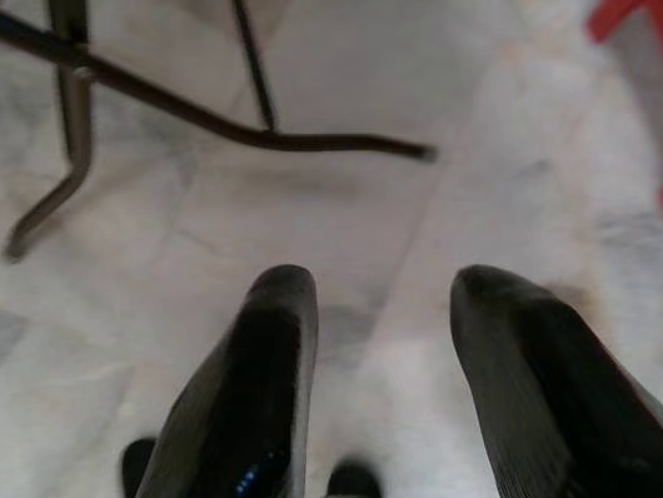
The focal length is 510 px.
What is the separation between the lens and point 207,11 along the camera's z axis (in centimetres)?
84.9

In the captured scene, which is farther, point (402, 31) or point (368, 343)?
point (402, 31)

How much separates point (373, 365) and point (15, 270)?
552mm

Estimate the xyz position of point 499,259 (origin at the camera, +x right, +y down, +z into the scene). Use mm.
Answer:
(224, 15, 682)

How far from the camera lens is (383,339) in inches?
26.14

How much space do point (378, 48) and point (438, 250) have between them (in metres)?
0.37

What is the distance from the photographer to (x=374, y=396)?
64.7 cm

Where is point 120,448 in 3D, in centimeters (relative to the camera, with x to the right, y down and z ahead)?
(-27.7, 26.3, 65.1)

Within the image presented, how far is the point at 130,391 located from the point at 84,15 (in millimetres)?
478

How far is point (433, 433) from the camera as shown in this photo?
2.072 feet

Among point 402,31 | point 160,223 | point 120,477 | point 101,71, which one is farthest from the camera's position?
point 402,31

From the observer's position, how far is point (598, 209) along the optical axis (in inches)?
27.24

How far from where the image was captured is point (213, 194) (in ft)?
2.42

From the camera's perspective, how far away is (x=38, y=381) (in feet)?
2.24

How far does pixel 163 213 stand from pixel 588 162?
0.61 m

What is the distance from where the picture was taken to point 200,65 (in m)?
0.82

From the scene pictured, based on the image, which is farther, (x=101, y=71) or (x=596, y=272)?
(x=596, y=272)
